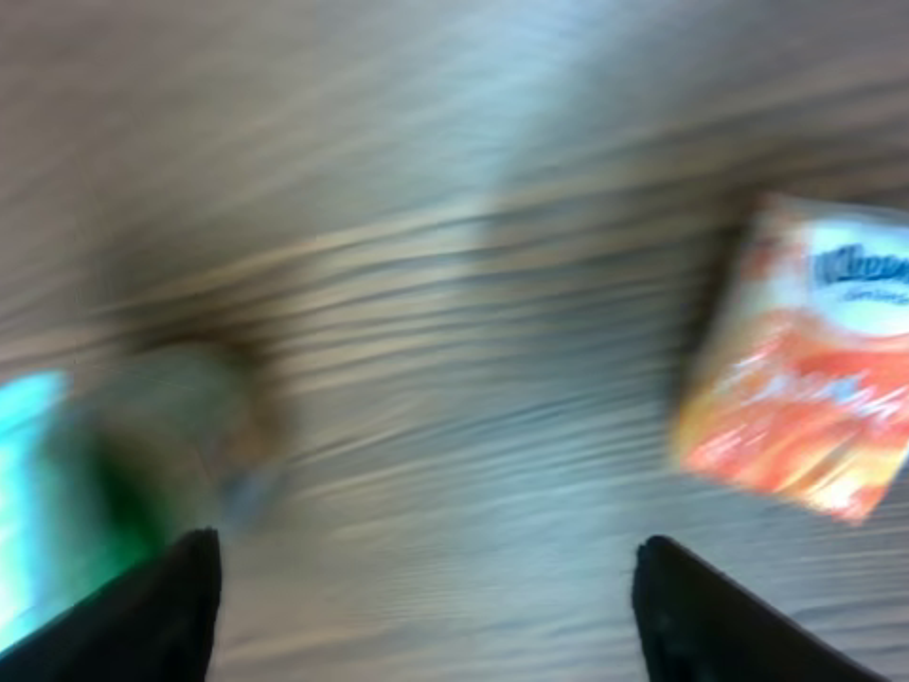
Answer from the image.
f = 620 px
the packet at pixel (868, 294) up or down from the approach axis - up
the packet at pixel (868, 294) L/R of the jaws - right
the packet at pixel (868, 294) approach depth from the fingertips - 5.6 cm
